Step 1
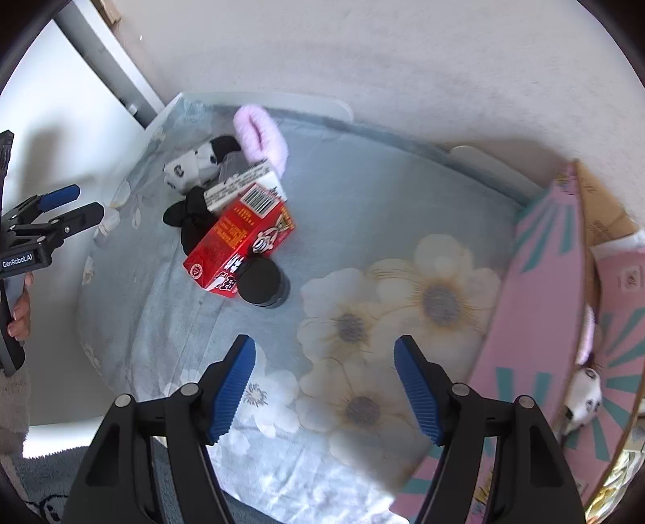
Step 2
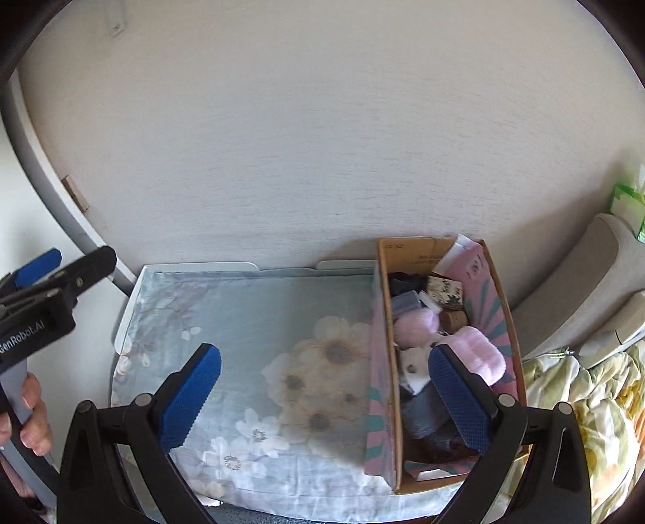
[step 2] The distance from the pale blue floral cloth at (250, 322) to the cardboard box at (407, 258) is 262 mm.
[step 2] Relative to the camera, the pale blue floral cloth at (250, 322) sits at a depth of 370 mm.
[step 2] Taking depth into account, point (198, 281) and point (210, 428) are 255 mm apart.
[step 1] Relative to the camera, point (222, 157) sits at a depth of 234 mm.
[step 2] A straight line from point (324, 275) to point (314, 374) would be 168 mm long.
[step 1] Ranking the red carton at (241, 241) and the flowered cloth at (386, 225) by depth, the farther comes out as the flowered cloth.
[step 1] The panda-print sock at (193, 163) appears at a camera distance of 232 mm.
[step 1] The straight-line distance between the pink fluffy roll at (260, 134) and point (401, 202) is 149 mm.
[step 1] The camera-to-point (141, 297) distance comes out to 207 mm.
